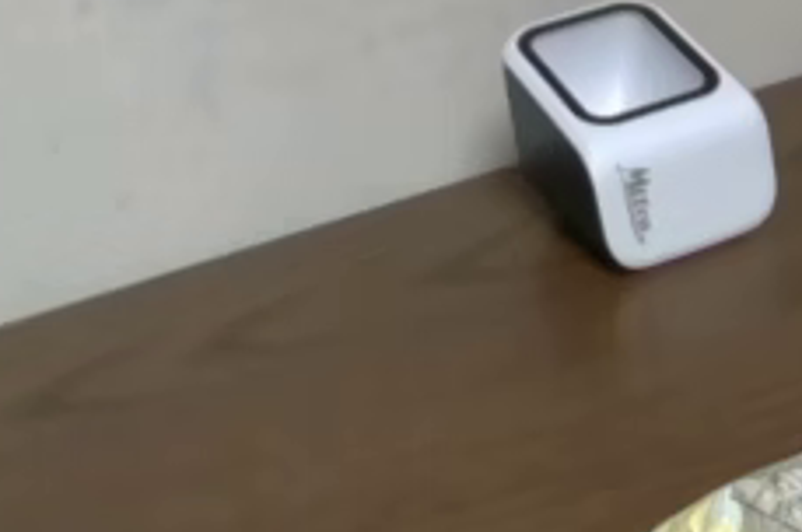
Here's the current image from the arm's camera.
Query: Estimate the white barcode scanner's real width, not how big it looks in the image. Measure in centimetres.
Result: 11.2
